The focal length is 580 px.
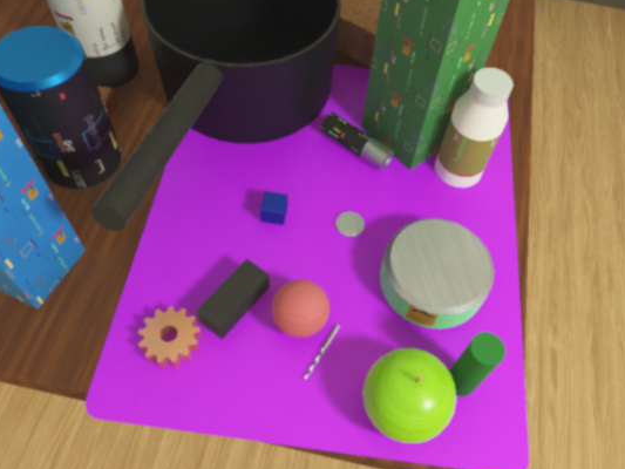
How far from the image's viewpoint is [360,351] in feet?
1.43

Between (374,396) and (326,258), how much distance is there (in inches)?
5.41

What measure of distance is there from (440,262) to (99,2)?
0.36 meters

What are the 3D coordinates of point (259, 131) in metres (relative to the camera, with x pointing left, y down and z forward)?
(0.048, -0.093, 0.527)

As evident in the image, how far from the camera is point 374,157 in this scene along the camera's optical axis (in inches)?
20.31

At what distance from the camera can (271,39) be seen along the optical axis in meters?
0.61

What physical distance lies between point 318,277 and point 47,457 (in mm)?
840

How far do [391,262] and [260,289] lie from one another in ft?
0.33

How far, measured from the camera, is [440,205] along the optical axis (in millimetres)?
511

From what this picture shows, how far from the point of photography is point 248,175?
1.707 ft

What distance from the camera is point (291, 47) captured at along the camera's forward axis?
0.60 m

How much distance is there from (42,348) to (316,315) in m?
0.20

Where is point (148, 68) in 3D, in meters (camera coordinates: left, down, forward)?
(0.164, -0.166, 0.587)

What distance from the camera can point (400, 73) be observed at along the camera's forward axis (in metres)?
0.46

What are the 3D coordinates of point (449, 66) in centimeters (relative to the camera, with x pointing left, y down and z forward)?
(-10.3, -12.6, 43.4)

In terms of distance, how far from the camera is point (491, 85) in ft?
1.45

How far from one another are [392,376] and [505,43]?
42.7 centimetres

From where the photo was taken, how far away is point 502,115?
456mm
